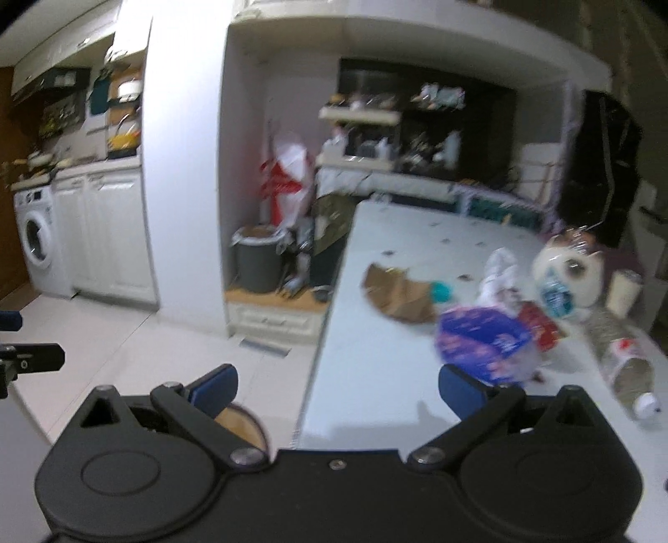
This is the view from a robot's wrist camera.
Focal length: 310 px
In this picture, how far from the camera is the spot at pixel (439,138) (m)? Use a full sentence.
The camera is separated from the spot at pixel (439,138) by 1.193 m.
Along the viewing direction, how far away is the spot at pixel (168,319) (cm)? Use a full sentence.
Measured from the camera, the spot at pixel (168,319) is 156.9 cm away.
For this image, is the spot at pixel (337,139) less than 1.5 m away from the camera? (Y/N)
Y
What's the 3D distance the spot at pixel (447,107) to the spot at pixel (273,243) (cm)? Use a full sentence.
The spot at pixel (447,107) and the spot at pixel (273,243) are 96.3 cm apart.
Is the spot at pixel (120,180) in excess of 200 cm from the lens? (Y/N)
N
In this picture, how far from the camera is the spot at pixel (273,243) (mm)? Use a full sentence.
Along the camera's viewing axis, the spot at pixel (273,243) is 1383 mm out.
